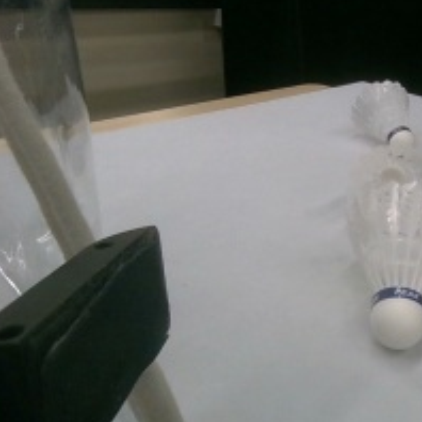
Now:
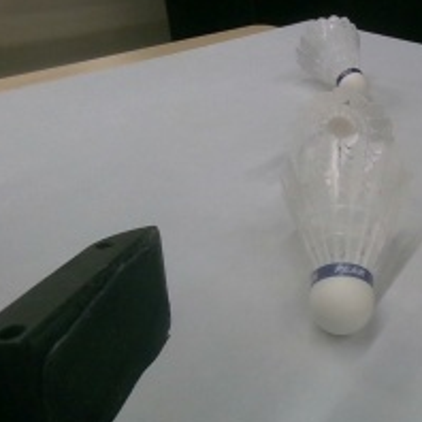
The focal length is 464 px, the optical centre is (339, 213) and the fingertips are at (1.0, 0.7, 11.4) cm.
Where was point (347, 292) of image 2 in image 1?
[404, 312]
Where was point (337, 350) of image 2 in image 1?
[393, 363]
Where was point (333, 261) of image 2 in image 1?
[392, 285]
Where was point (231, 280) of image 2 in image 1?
[299, 300]
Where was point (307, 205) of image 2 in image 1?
[371, 238]
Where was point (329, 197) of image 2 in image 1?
[389, 232]
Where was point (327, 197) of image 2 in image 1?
[388, 231]
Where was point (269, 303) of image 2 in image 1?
[333, 321]
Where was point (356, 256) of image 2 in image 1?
[412, 282]
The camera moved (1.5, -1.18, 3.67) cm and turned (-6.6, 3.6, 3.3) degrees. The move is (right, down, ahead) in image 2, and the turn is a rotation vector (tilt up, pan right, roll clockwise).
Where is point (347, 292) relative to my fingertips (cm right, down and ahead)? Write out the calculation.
In image 1: (404, 312)
Lens distortion: small
Corrected for the turn = (404, 312) rotated by (6.6, -3.6, -3.3) degrees = (378, 254)
Parallax in y = 254 − 292 = -38 px
Pixels from centre = 254 − 213 = 41 px
Depth = (focal length × move down − pixels from centre × move ahead) ÷ parallax = (464 × (-1.18) − 41 × 3.67) ÷ (-38) = (-547.52 − 150.47) ÷ (-38) = -697.99 ÷ (-38) = 18.4 cm
Right of the camera = (x − centre x) × depth ÷ focal length = (347 − 339) × 18.4 ÷ 464 = 0.3 cm
Down from the camera = (y − centre y) × depth ÷ focal length = (292 − 213) × 18.4 ÷ 464 = 3.1 cm
From the fingertips = (right, down, depth) − fingertips = (0.3, 3.1, 18.4) − (1.0, 0.7, 11.4) = (-0.7, 2.4, 7.0) cm
Is that point where the fingertips would close? no
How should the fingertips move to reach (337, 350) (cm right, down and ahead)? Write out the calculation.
In image 1: (393, 363)
Lens distortion: small
Corrected for the turn = (393, 363) rotated by (6.6, -3.6, -3.3) degrees = (369, 303)
Parallax in y = 303 − 350 = -47 px
Pixels from centre = 303 − 213 = 90 px
Depth = (focal length × move down − pixels from centre × move ahead) ÷ parallax = (464 × (-1.18) − 90 × 3.67) ÷ (-47) = (-547.52 − 330.3) ÷ (-47) = -877.82 ÷ (-47) = 18.7 cm
Right of the camera = (x − centre x) × depth ÷ focal length = (337 − 339) × 18.7 ÷ 464 = -0.1 cm
Down from the camera = (y − centre y) × depth ÷ focal length = (350 − 213) × 18.7 ÷ 464 = 5.5 cm
From the fingertips = (right, down, depth) − fingertips = (-0.1, 5.5, 18.7) − (1.0, 0.7, 11.4) = (-1.1, 4.8, 7.3) cm
Is that point where the fingertips would close? no
